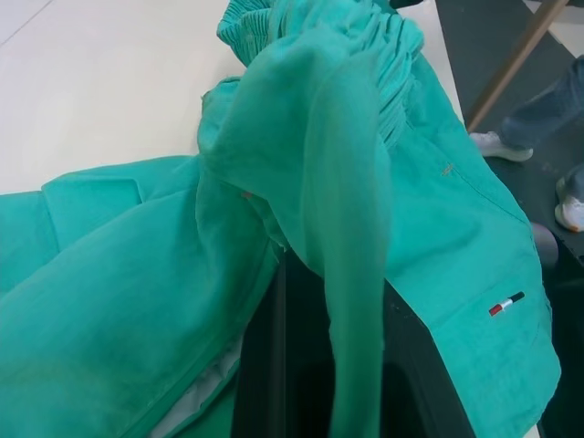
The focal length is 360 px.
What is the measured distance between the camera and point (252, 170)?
2.85 inches

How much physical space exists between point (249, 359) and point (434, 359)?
0.032 m

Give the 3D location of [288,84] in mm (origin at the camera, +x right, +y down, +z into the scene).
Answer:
(0, -24, 63)

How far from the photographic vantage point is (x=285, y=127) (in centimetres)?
6.6

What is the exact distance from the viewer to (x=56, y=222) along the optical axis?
0.159 metres

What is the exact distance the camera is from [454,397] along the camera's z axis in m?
0.058

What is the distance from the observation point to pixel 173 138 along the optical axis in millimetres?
230

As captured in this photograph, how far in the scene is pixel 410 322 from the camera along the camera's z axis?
0.067 meters

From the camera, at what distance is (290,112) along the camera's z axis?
0.212 ft

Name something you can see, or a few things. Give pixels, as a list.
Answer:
- teal fabric (310,211)

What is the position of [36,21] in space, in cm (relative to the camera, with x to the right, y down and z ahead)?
(-20.7, -16.2, 29.0)

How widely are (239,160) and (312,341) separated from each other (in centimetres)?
3.7

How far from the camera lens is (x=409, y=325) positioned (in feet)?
0.219
